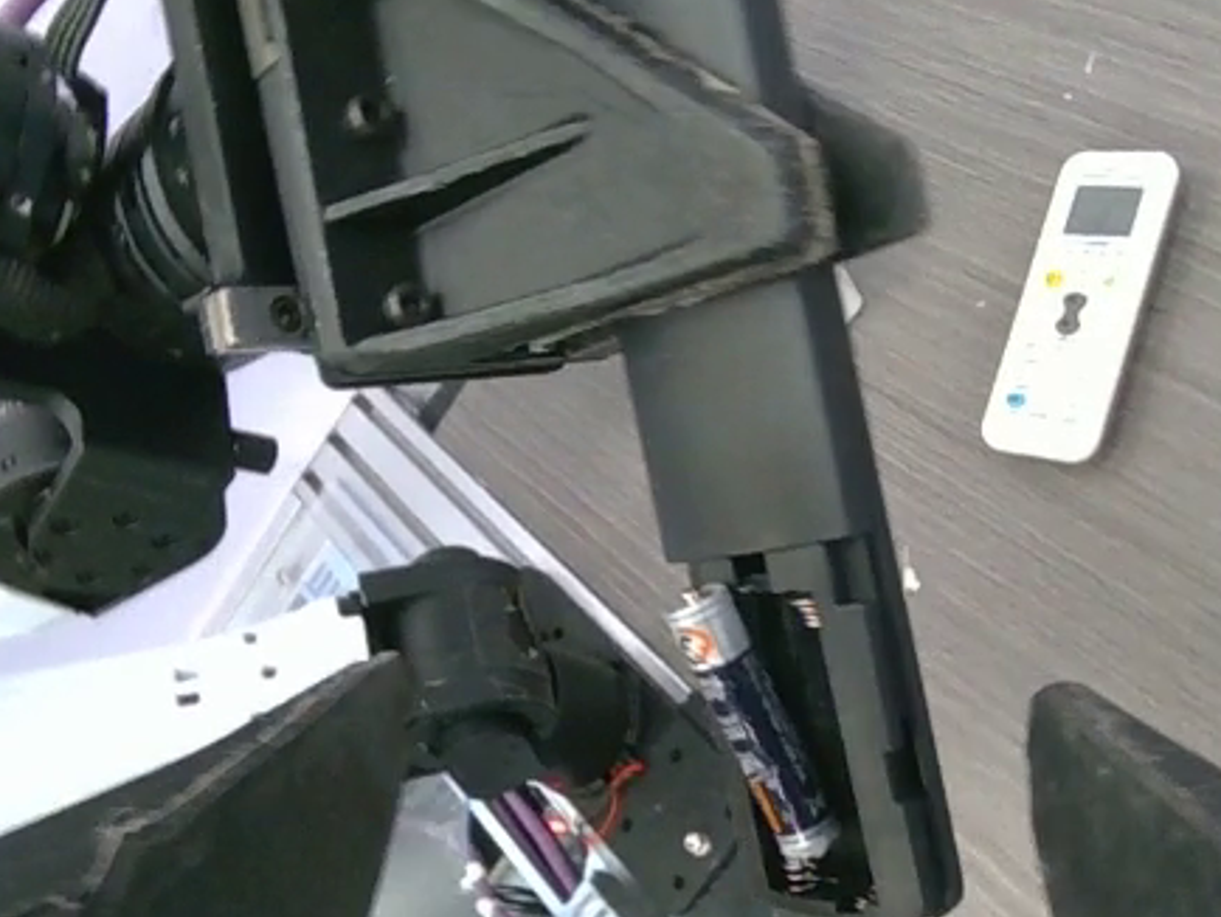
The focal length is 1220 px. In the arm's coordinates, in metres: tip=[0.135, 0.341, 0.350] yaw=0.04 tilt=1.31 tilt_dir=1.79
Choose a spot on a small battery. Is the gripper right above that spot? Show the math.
Small battery: pixel (707, 625)
Where the gripper would land: (837, 751)
Offset right in the image: about -0.012 m
Offset up in the image: about 0.017 m
Image right, in the arm's axes = (cos(yaw), sin(yaw)) = (cos(0.04), sin(0.04)) = (0.999, 0.040)
Image up, in the arm's axes = (-sin(yaw), cos(yaw)) = (-0.040, 0.999)
Move = offset right * image right + offset up * image up = -0.012 * (0.999, 0.040) + 0.017 * (-0.040, 0.999) = (-0.013, 0.017) m
Target = tip + move = (0.135, 0.341) + (-0.013, 0.017) = (0.122, 0.358) m
Length of the move = sqrt((-0.013)^2 + 0.017^2) = 0.021 m
Lined up (within 0.02 m)? 0.021 >= 0.02, so no
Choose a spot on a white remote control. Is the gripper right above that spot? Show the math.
White remote control: pixel (1104, 223)
Where the gripper would land: (837, 751)
Offset right in the image: about -0.020 m (measured parallel to the ground, though from here the point appears right of the landing spot)
Offset up in the image: about 0.268 m
Image right, in the arm's axes = (cos(yaw), sin(yaw)) = (cos(0.04), sin(0.04)) = (0.999, 0.040)
Image up, in the arm's axes = (-sin(yaw), cos(yaw)) = (-0.040, 0.999)
Move = offset right * image right + offset up * image up = -0.020 * (0.999, 0.040) + 0.268 * (-0.040, 0.999) = (-0.031, 0.267) m
Target = tip + move = (0.135, 0.341) + (-0.031, 0.267) = (0.104, 0.608) m
Length of the move = sqrt((-0.031)^2 + 0.267^2) = 0.269 m
Lined up (within 0.02 m)? 0.269 >= 0.02, so no
